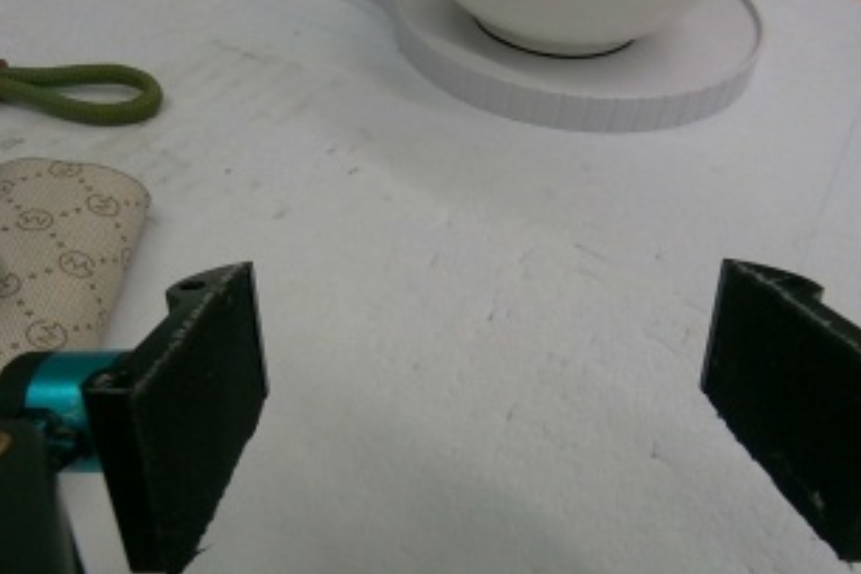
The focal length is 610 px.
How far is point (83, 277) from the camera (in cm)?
15.8
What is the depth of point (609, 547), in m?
0.14
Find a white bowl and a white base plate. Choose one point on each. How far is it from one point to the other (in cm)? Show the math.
White bowl: pixel (575, 26), depth ~ 22.2 cm
White base plate: pixel (654, 85), depth ~ 24.0 cm
Gap in the image plane ~ 3.8 cm
Depth gap = 24.0 - 22.2 = 1.8 cm
Distance = sqrt(gap in the image plane**2 + depth gap**2) = sqrt(3.8**2 + 1.8**2) = 4.2 cm
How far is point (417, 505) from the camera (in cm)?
14.3
